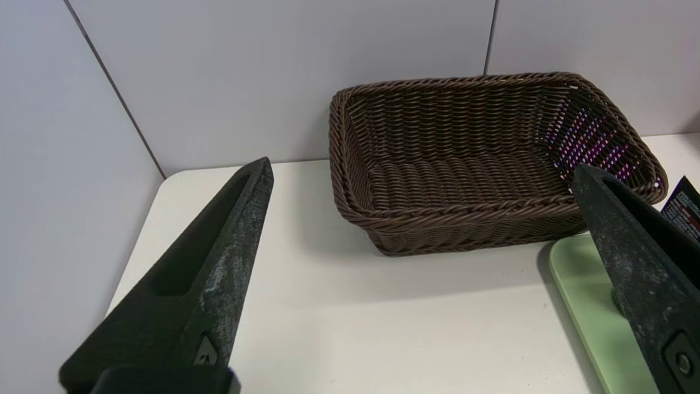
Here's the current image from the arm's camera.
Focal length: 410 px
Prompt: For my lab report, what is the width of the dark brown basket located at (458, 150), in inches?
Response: About 7.4 in.

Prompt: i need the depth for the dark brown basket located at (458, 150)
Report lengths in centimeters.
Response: About 50.6 cm.

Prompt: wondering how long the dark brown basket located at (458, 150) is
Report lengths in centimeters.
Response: About 29.4 cm.

